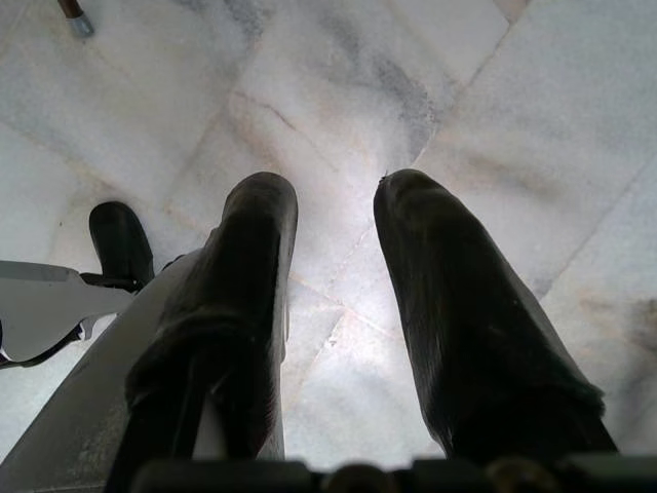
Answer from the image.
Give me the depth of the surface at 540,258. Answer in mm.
692 millimetres
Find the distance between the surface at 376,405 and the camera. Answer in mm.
695 millimetres
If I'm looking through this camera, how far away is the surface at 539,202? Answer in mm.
674 millimetres
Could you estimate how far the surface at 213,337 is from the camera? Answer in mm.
78 millimetres
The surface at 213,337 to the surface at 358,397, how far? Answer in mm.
662 millimetres
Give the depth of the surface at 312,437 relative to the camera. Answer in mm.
692 millimetres
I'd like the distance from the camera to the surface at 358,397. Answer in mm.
691 millimetres
